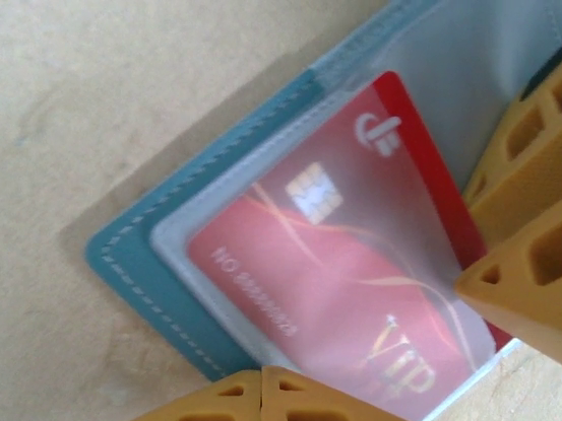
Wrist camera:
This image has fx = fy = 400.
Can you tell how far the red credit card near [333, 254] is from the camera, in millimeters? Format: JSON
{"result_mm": 87}
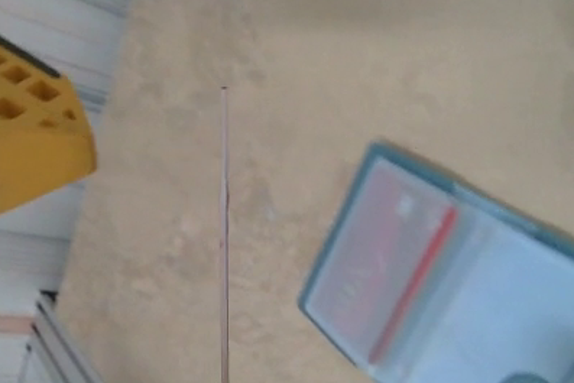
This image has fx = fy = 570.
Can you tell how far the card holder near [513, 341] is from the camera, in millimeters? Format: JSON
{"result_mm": 225}
